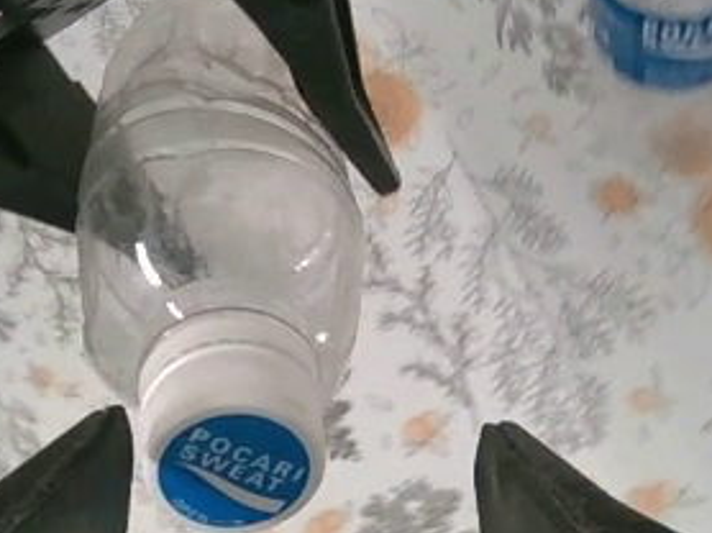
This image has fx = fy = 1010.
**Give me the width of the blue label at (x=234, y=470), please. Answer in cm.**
2.4

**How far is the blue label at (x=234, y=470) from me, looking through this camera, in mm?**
161

